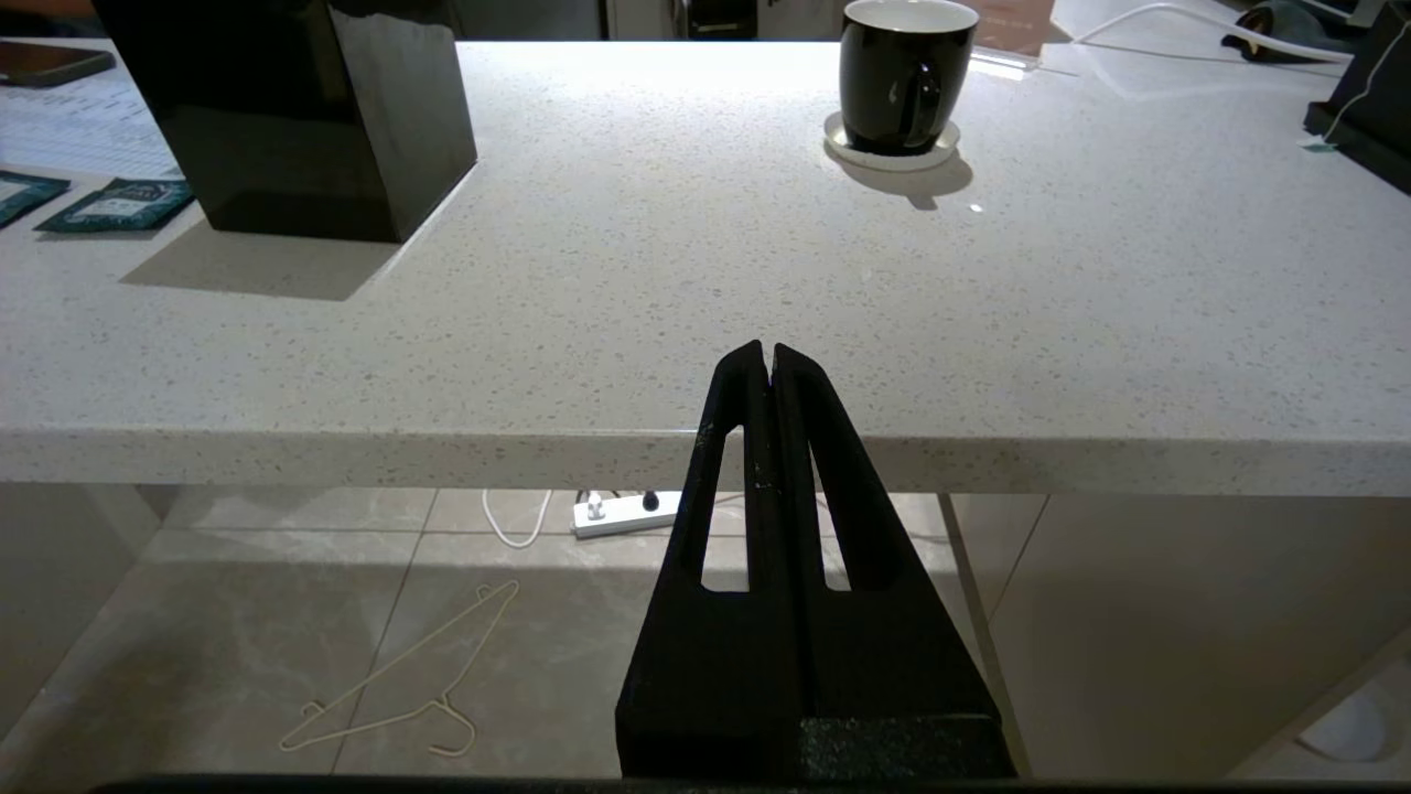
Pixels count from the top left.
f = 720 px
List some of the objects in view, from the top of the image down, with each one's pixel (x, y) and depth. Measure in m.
1. black mug: [904, 63], 0.478 m
2. black smartphone: [58, 74], 0.690 m
3. black device: [1367, 116], 0.531 m
4. black box: [349, 119], 0.400 m
5. white paper sheet: [98, 124], 0.610 m
6. white coaster: [836, 139], 0.559 m
7. green tea bag packet: [125, 204], 0.486 m
8. white power strip: [620, 515], 1.345 m

